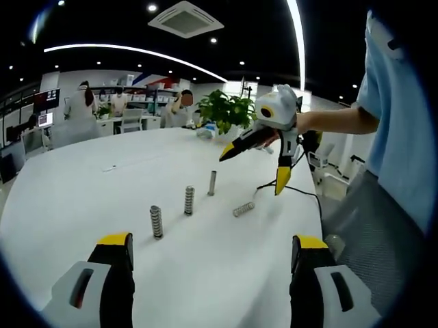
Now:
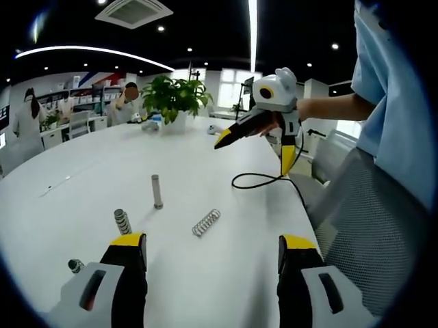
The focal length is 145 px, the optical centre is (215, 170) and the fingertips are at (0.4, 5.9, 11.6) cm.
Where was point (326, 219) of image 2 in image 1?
[337, 232]
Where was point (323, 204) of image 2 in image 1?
[335, 218]
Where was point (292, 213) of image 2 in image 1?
[308, 223]
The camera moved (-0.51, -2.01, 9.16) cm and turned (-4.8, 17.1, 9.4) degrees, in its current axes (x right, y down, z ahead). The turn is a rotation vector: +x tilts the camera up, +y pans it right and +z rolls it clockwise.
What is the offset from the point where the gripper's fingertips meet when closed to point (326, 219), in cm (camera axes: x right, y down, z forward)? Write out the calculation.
Same point in image 1: (337, 232)
Lens distortion: too large to triangulate
Depth ≈ 19.8 cm
Right of the camera ≈ 20.8 cm
Down from the camera ≈ 9.2 cm
From the fingertips = (right, down, depth) − fingertips = (20.8, 9.2, 19.8) − (0.4, 5.9, 11.6) = (20.4, 3.3, 8.2) cm
If I closed now, would that point be between the fingertips? no
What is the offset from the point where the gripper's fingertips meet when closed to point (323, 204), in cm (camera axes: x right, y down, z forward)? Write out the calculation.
Same point in image 1: (335, 218)
Lens distortion: too large to triangulate
Depth ≈ 21.6 cm
Right of the camera ≈ 20.9 cm
Down from the camera ≈ 6.7 cm
From the fingertips = (right, down, depth) − fingertips = (20.9, 6.7, 21.6) − (0.4, 5.9, 11.6) = (20.5, 0.8, 10.0) cm
If I closed now, would that point be between the fingertips? no
